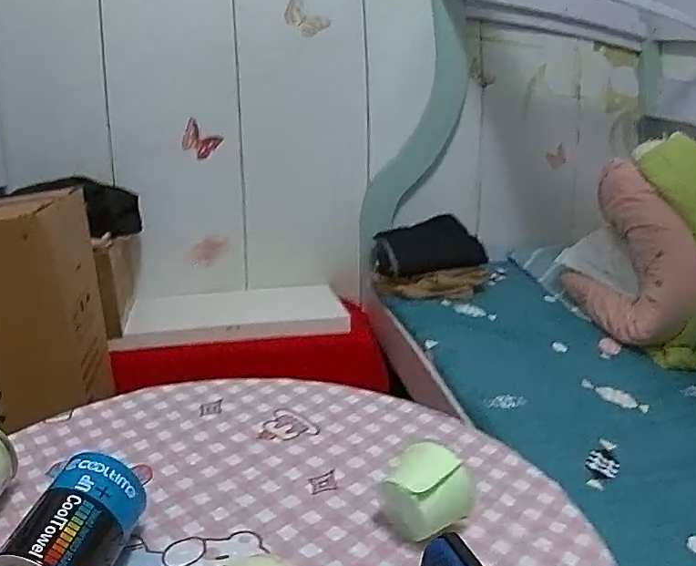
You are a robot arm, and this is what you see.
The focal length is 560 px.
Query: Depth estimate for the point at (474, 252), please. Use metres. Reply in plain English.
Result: Seen from the camera, the point at (474, 252) lies at a depth of 1.641 metres.
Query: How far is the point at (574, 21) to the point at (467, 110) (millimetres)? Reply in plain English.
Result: The estimated distance from the point at (467, 110) to the point at (574, 21) is 571 millimetres.
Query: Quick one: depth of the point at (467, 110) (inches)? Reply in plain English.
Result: From the lens, the point at (467, 110) is about 70.6 inches away.
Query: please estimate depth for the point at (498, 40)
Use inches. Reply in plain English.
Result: The point at (498, 40) lies at roughly 68.5 inches from the camera.
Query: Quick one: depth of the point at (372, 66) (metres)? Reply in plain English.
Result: Relative to the camera, the point at (372, 66) sits at a depth of 1.693 metres.
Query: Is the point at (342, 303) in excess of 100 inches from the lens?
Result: no
